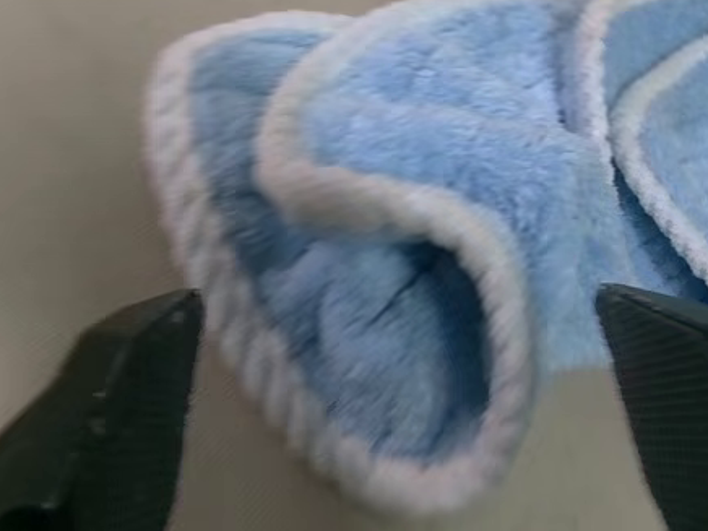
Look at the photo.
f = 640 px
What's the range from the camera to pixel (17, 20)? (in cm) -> about 11.5 cm
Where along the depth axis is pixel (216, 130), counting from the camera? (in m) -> about 0.116 m
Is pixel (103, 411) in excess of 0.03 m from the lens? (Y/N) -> Y
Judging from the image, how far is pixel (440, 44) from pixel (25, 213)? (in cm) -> about 8.9 cm
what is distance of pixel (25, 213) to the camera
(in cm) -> about 10.7 cm
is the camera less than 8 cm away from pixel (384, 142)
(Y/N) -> N
